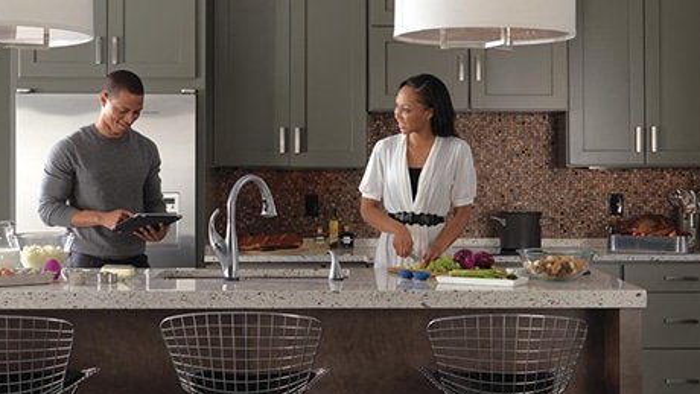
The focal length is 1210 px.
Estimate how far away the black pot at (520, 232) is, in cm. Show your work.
Opposite edges: (492, 217), (541, 217)
Actual size: about 26.4 cm
Size in the image = 541 - 492 = 49 px
Distance = focal length * actual size / size in the image = 1210 * 26.4 / 49 = 651.9 cm
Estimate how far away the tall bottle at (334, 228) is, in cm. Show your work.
Opposite edges: (334, 207), (333, 249)
Actual size: about 22.9 cm
Size in the image = sqrt((334 - 333)^2 + (249 - 207)^2) = 42 px
Distance = focal length * actual size / size in the image = 1210 * 22.9 / 42 = 659.7 cm
